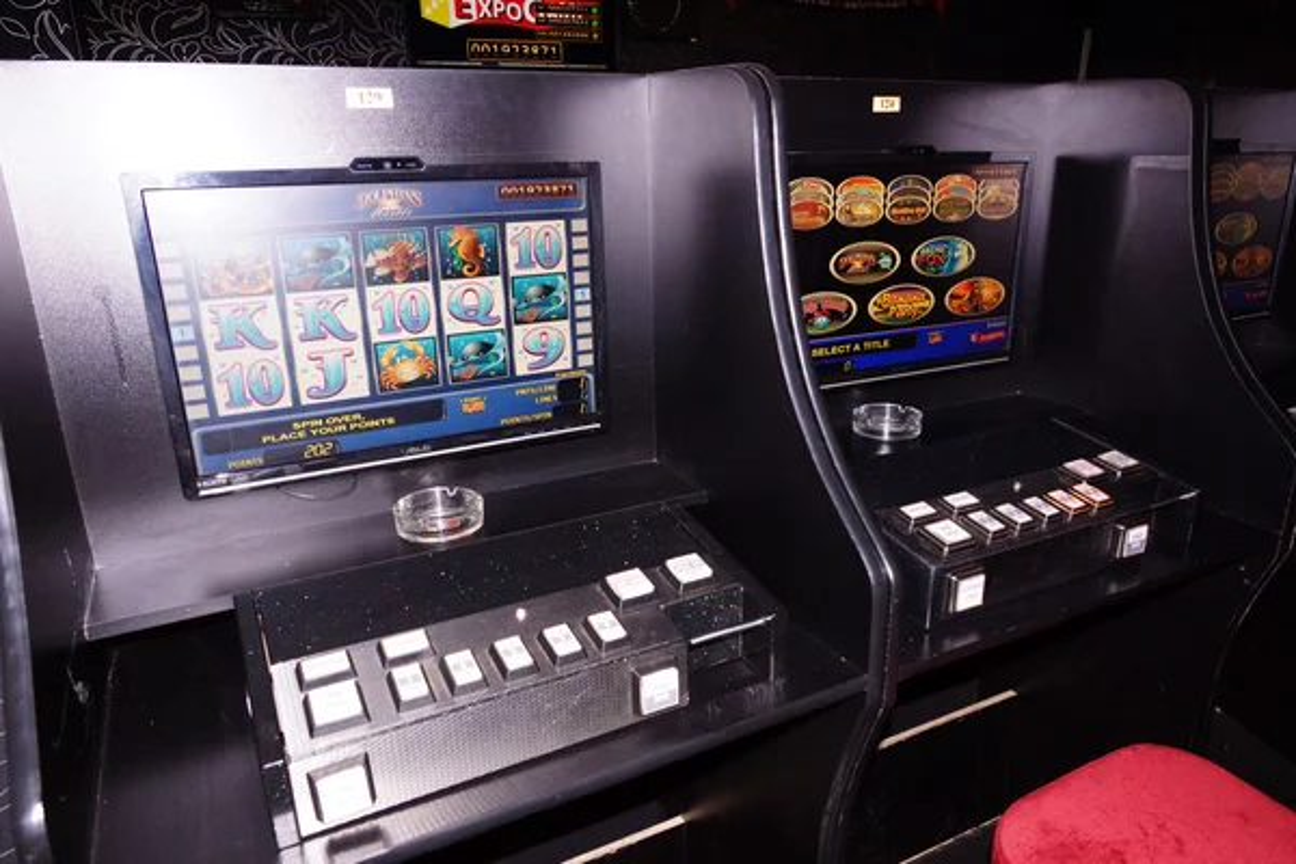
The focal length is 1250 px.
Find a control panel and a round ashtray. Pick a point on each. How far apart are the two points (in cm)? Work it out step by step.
Control panel: at (495, 681), depth ≈ 119.4 cm
Round ashtray: at (439, 515), depth ≈ 147.3 cm
Gap across the image ≈ 17.2 cm
Depth gap = 147.3 - 119.4 = 27.9 cm
Distance = √(gap across the image² + depth gap²) = √(17.2² + 27.9²) = 32.8 cm
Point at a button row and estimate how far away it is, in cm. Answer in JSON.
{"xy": [510, 657], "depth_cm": 121.3}
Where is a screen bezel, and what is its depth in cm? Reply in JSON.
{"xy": [351, 178], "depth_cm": 137.5}
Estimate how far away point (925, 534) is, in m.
1.438
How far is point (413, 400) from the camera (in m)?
1.472
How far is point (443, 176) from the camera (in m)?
1.415
